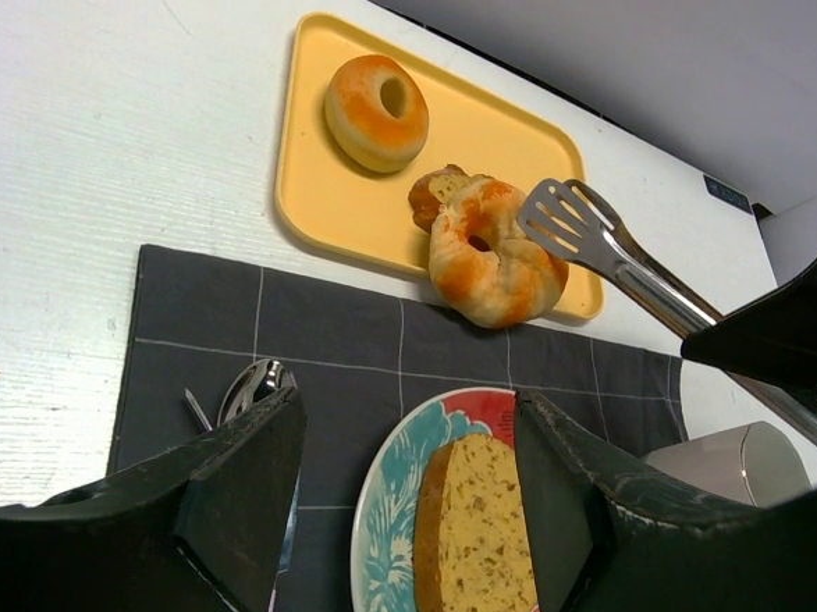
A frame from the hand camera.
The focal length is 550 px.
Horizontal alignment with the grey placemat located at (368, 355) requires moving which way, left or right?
left
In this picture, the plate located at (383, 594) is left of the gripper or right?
left
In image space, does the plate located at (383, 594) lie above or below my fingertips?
Below.
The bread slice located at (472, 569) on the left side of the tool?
Nope.
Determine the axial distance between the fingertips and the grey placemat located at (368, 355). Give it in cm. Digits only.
13.9
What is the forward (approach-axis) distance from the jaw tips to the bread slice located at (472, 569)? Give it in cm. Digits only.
1.3
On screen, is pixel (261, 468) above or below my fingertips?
Below.
